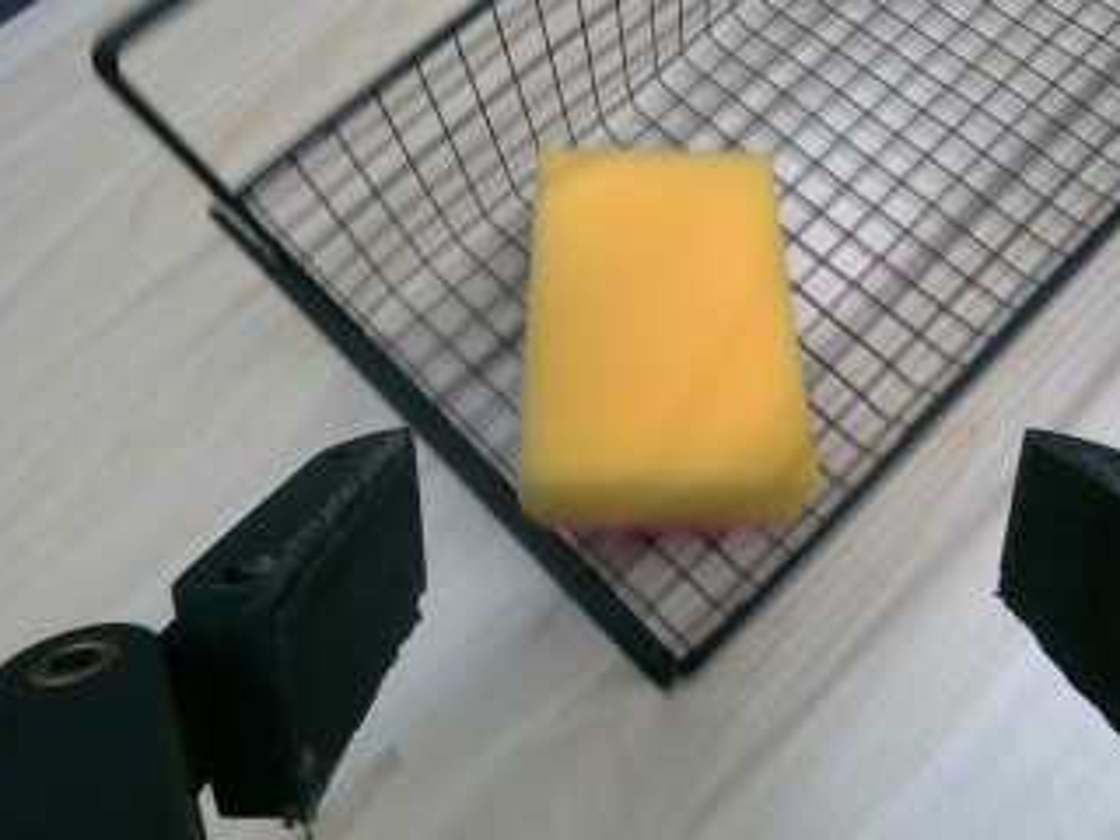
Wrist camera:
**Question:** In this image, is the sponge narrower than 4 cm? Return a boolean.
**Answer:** False

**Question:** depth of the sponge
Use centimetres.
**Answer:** 18.9

